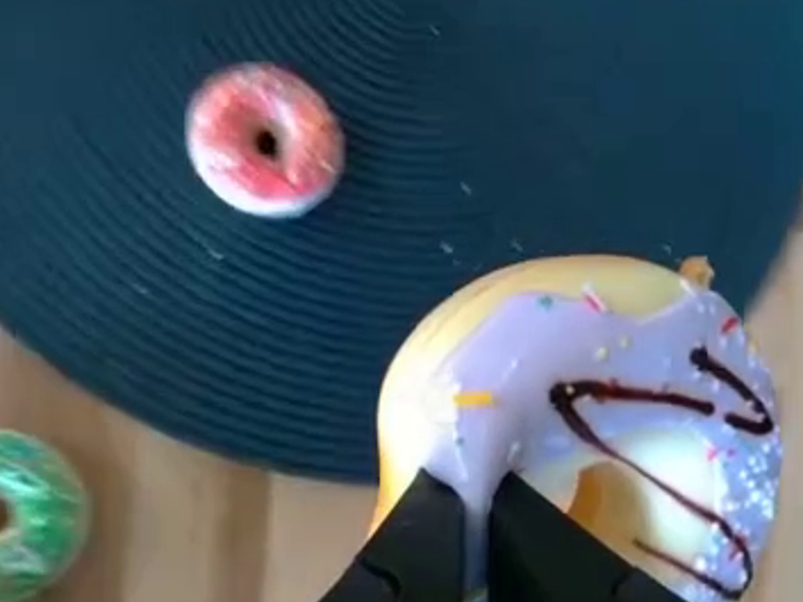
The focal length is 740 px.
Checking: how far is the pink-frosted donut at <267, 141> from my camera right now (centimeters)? Maybe 25 centimeters.
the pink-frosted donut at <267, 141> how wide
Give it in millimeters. Around 53 millimeters, I'd say.
